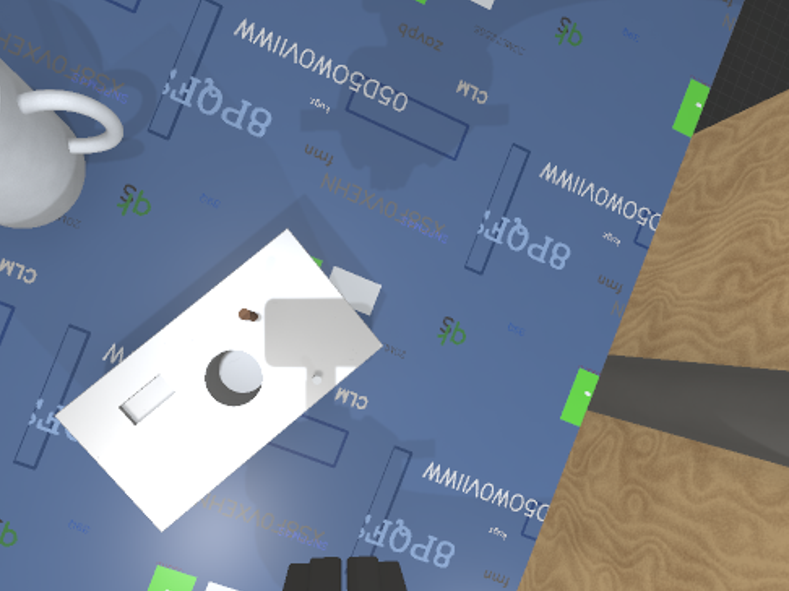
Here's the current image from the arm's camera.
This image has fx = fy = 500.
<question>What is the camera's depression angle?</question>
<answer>77 degrees</answer>
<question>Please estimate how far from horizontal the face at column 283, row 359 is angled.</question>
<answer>0 degrees</answer>
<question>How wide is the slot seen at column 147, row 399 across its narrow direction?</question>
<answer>15 mm</answer>
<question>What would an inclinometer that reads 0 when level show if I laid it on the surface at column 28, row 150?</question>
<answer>89 degrees</answer>
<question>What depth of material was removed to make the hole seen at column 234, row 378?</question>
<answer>63 mm</answer>
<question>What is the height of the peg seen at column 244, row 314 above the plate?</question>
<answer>62 mm</answer>
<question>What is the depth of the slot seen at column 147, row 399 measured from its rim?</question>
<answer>5 mm</answer>
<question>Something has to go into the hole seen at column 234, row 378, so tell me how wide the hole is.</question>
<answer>35 mm</answer>
